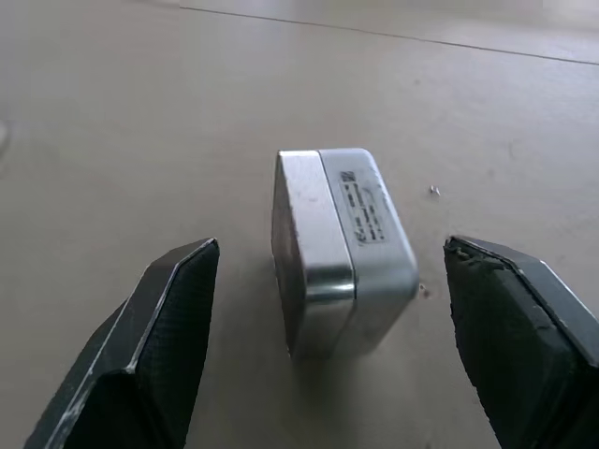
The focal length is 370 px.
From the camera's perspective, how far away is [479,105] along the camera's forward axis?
0.544ft

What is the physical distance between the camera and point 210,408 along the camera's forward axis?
0.273 ft

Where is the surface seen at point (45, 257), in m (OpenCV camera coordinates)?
(-0.070, 0.010, 0.103)

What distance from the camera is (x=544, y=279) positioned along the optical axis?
0.068 m

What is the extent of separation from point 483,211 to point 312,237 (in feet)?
0.265

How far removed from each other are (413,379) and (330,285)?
0.038m

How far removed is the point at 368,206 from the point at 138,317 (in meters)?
0.051

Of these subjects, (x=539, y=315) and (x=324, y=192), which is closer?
(x=539, y=315)

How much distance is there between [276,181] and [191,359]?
47 mm

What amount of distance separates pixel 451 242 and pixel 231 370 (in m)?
0.063

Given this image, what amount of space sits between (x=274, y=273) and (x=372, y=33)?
0.155 metres

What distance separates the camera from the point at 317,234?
7.6 centimetres

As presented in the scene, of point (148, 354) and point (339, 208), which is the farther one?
point (339, 208)

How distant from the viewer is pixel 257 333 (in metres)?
0.095

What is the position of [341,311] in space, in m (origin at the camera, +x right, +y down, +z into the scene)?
(0.009, 0.018, 0.075)

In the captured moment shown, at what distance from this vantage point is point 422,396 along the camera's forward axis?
8.6 cm

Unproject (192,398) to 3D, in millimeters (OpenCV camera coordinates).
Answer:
(-21, 35, 75)

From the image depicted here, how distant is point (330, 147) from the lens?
14.2cm

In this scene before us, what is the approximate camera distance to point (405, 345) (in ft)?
0.305

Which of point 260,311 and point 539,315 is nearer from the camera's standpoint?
point 539,315

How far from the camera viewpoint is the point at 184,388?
71 mm
